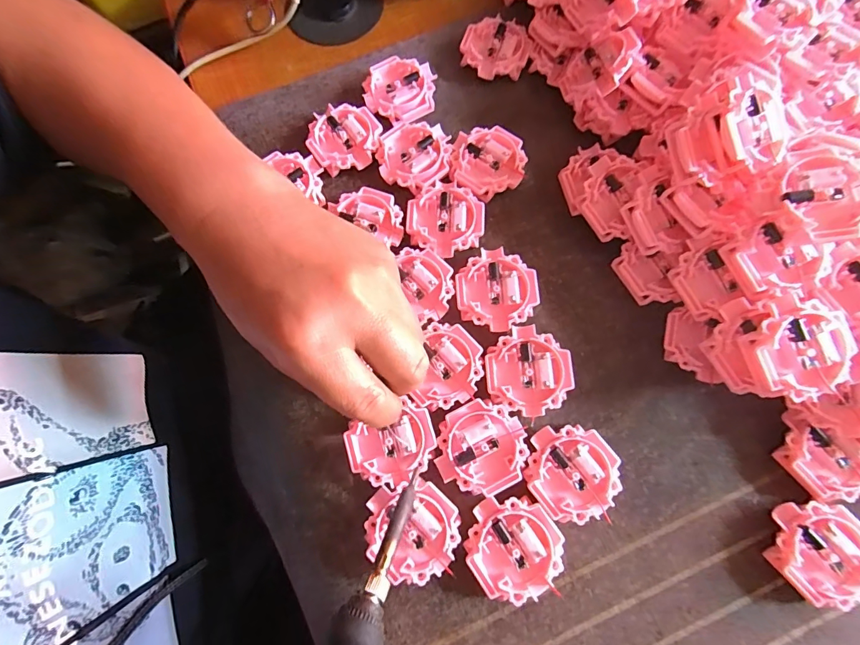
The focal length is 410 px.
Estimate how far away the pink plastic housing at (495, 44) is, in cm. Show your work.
Opposite edges: (459, 48), (530, 48)
Real size ≈ 5.6 cm
Size in the image = 530 − 459 = 71 px
Depth = focal length × real size / size in the image = 410 × 5.6 / 71 = 32.3 cm
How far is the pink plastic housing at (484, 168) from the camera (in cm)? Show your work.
Opposite edges: (449, 161), (527, 161)
Real size ≈ 5.7 cm
Size in the image = 527 − 449 = 78 px
Depth = focal length × real size / size in the image = 410 × 5.7 / 78 = 30.0 cm
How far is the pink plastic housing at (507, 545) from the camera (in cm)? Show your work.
Opposite edges: (514, 497), (514, 605)
Real size ≈ 6.3 cm
Size in the image = 605 − 497 = 108 px
Depth = focal length × real size / size in the image = 410 × 6.3 / 108 = 23.9 cm
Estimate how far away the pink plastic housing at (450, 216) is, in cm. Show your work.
Opposite edges: (406, 221), (484, 221)
Real size ≈ 5.5 cm
Size in the image = 484 − 406 = 78 px
Depth = focal length × real size / size in the image = 410 × 5.5 / 78 = 28.9 cm
